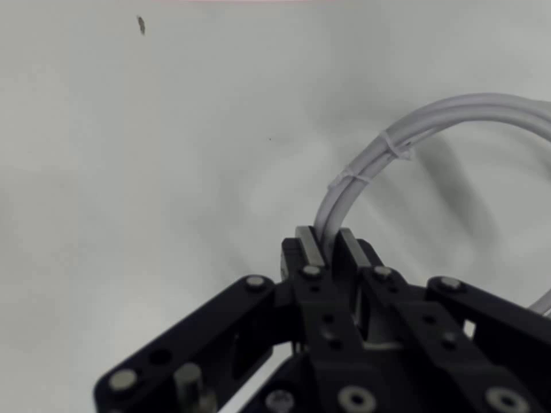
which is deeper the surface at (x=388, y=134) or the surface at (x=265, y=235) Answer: surface at (x=265, y=235)
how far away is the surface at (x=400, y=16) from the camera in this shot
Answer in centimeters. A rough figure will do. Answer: 18
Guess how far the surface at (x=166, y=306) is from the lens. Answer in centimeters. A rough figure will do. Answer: 23
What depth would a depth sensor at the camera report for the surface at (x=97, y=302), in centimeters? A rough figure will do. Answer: 23
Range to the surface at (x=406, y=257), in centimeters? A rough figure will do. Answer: 23
